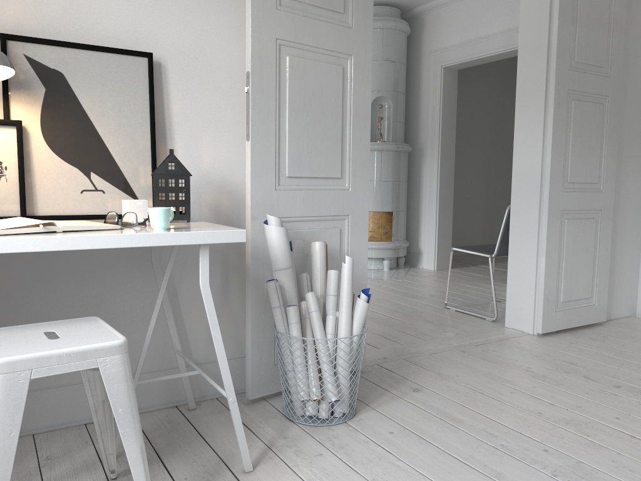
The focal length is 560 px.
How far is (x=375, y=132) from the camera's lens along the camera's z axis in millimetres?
5862

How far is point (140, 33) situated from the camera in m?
2.08

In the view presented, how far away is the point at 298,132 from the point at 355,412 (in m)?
1.17

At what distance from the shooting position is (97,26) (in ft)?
6.58

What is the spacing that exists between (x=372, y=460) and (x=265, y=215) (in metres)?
1.01

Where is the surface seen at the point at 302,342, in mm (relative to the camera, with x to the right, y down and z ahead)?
(-69, 403, 2143)

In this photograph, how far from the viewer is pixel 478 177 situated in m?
7.31

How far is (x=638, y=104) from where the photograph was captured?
3795 millimetres

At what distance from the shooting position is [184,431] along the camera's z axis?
205 centimetres

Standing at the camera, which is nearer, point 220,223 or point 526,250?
point 220,223

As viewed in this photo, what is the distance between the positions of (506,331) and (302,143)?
1961 millimetres

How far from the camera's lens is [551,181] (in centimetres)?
329

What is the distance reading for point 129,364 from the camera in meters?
1.37

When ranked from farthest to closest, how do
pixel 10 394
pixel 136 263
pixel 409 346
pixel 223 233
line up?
pixel 409 346 > pixel 136 263 > pixel 223 233 > pixel 10 394

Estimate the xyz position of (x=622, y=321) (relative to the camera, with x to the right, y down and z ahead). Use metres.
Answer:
(2.07, 0.57, 3.81)

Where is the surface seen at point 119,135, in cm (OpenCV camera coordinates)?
(-73, -37, 202)

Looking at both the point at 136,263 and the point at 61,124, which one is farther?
the point at 136,263

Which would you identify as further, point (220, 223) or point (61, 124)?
point (220, 223)

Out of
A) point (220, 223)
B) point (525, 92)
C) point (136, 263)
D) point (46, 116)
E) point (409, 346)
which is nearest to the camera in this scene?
point (46, 116)

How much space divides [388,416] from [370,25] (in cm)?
172

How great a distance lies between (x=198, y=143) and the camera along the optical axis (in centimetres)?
224

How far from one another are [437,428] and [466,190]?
216 inches

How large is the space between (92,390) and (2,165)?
0.79 metres
